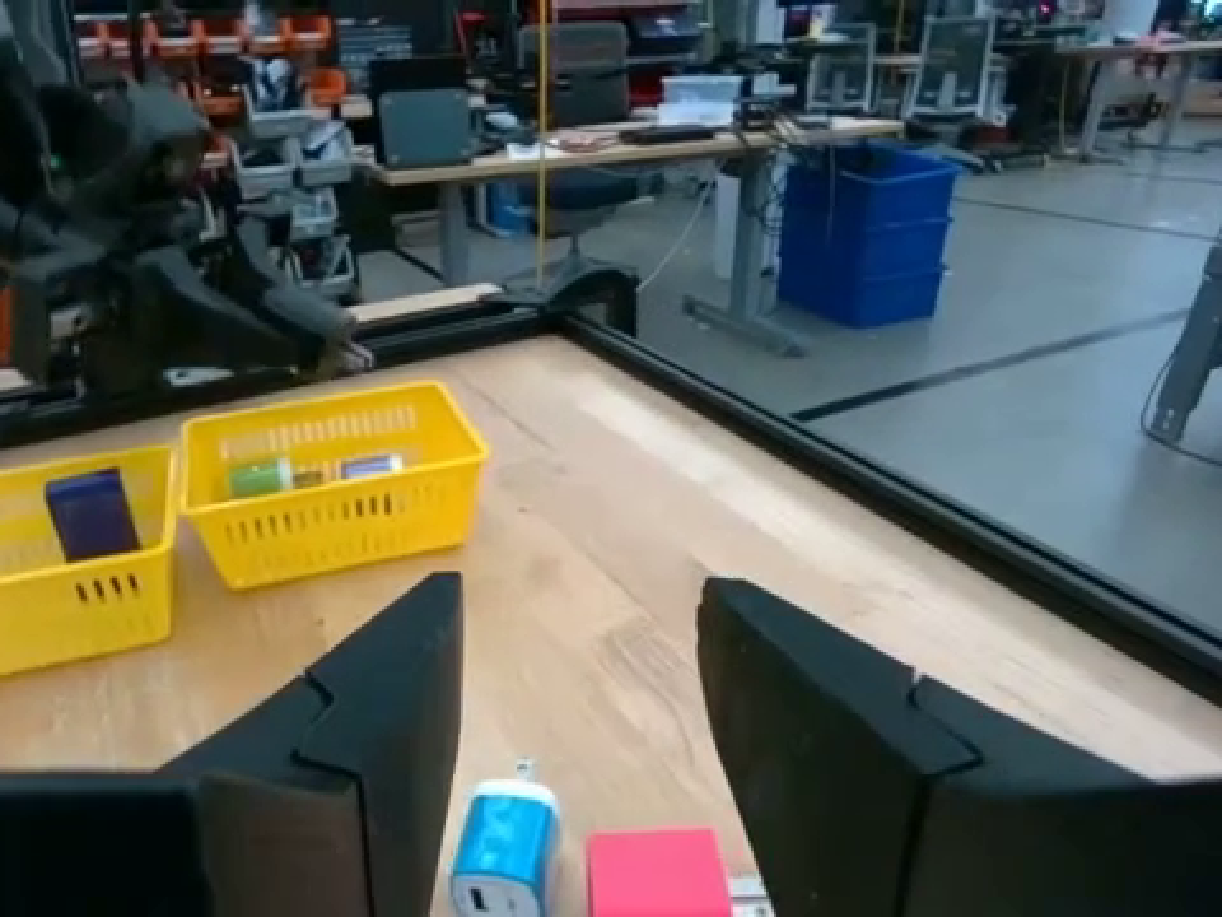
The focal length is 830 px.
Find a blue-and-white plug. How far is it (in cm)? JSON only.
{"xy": [512, 818], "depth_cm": 25.6}
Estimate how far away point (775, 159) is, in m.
2.822
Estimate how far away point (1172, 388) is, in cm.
220.7
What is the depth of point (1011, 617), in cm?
37.4
